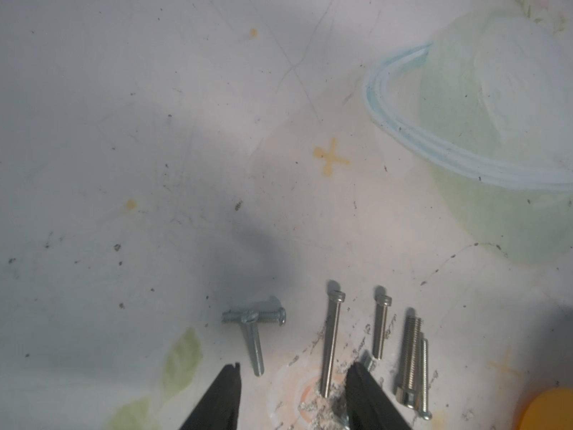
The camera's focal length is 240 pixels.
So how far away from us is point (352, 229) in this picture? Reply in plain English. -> From where the picture was taken, point (352, 229) is about 14.7 cm away.
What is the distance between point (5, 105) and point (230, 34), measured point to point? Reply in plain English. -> In the real scene, point (5, 105) and point (230, 34) are separated by 11.2 cm, point to point.
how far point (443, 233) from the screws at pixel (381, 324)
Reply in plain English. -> The segment joining point (443, 233) and the screws at pixel (381, 324) has a length of 7.4 cm.
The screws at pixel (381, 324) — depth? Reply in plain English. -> Relative to the camera, the screws at pixel (381, 324) sits at a depth of 14.2 cm.
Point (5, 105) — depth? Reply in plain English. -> The distance between the lens and point (5, 105) is 11.7 cm.
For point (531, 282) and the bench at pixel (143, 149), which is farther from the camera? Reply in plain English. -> Checking point (531, 282) against the bench at pixel (143, 149), the farther from the camera turns out to be point (531, 282).
